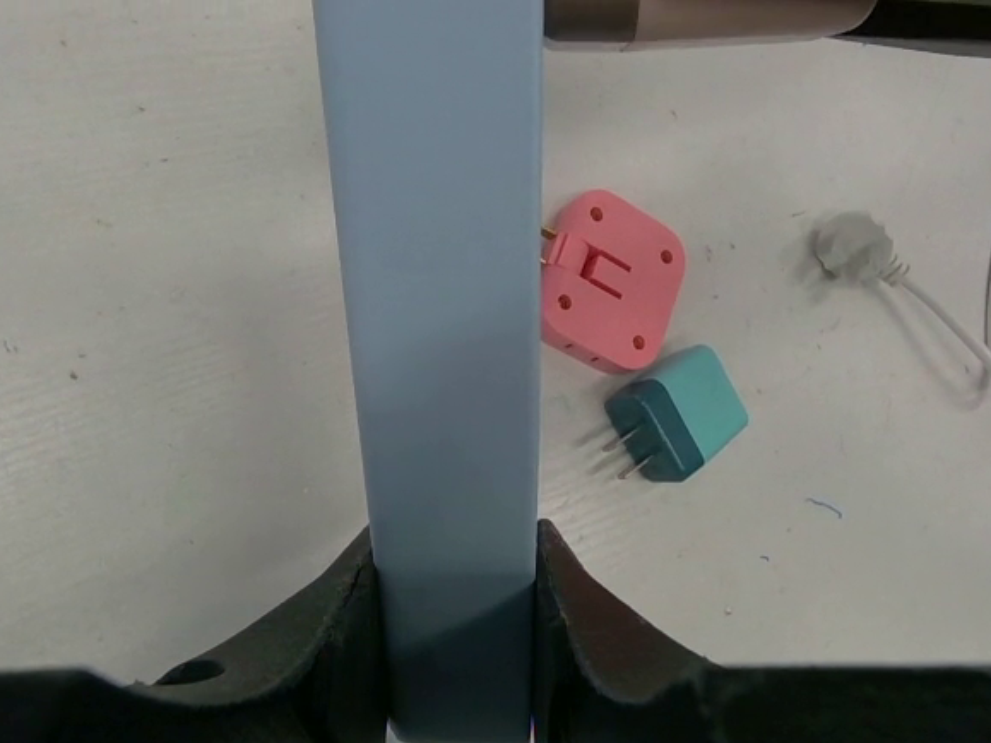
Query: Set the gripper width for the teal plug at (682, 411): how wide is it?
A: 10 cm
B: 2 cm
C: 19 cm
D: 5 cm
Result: D
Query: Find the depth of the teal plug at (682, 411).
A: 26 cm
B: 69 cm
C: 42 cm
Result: A
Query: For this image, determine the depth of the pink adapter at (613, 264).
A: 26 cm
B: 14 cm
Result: A
